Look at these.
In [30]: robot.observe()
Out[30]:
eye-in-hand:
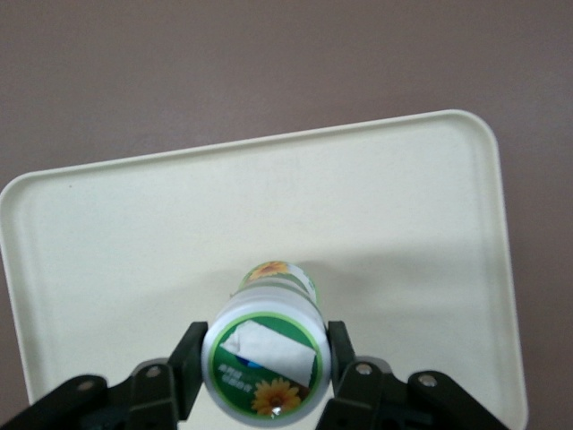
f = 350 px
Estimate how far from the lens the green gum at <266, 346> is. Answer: about 13.4 cm
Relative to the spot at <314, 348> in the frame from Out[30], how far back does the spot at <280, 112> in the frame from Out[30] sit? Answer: about 13.5 cm
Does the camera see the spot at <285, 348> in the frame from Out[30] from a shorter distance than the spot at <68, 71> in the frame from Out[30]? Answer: yes
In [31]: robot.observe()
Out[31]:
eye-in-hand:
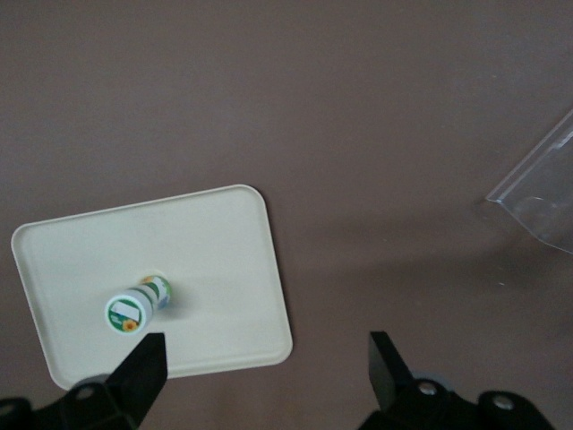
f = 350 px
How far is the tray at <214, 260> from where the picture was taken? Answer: about 49.7 cm
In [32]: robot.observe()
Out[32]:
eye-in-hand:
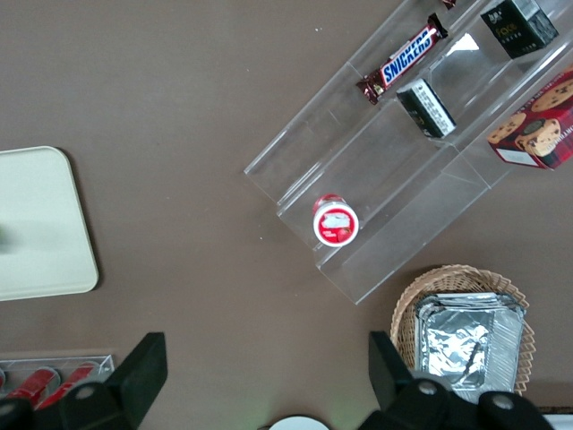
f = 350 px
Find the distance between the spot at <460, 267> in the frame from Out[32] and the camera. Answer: about 56.7 cm
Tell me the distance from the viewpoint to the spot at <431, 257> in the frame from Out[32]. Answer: about 60.7 cm
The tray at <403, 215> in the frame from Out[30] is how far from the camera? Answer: about 26.8 cm
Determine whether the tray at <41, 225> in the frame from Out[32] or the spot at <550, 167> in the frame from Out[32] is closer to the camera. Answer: the spot at <550, 167> in the frame from Out[32]
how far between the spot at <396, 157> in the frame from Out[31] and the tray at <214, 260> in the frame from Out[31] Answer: about 29.1 cm
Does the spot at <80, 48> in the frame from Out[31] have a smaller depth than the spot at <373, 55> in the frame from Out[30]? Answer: no
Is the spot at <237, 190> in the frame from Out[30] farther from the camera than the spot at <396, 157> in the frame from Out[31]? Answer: no
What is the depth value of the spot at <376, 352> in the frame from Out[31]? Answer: about 12.2 cm
